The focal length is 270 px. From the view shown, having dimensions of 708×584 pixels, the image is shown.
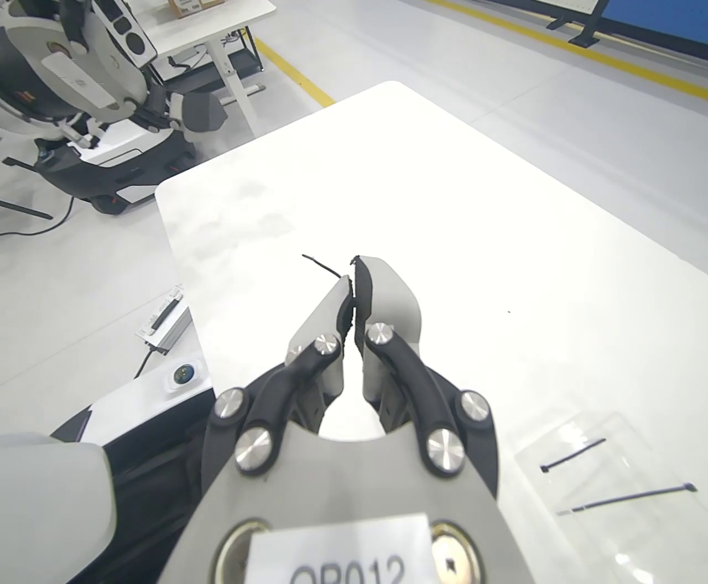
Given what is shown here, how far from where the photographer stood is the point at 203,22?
1.078 metres

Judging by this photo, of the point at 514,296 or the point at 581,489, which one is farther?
the point at 514,296

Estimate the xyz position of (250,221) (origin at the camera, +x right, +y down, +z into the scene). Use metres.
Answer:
(-0.188, -0.099, 0.428)

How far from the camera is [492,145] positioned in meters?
0.450

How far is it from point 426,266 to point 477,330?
106 millimetres

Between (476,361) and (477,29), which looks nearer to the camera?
(476,361)

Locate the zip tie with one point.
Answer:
[321, 265]

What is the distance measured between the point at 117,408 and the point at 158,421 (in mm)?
143

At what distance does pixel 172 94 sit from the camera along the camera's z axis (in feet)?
0.801

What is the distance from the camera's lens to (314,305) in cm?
34.5

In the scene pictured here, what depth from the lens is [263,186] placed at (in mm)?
463

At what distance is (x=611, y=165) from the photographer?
1.208 metres

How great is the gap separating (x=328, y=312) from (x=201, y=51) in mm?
3223

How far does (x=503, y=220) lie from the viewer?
37.6 cm

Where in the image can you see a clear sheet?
(652, 458)

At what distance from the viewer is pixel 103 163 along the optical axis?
4.134ft

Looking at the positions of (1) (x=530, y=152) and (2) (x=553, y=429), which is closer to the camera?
(2) (x=553, y=429)

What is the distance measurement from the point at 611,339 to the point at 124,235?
2.046 metres

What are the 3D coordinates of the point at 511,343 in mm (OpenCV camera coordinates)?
(182, 77, 299)
